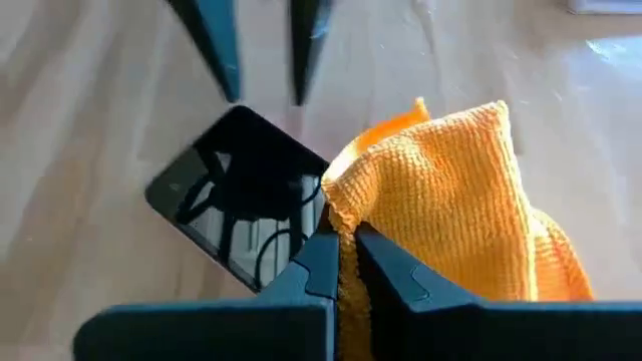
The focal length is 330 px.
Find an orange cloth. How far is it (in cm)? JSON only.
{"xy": [422, 179], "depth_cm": 10.0}
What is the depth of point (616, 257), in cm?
16.4
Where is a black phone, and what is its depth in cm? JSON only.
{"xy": [237, 194], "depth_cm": 16.5}
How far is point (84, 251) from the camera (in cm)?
14.8
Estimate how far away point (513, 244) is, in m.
0.097
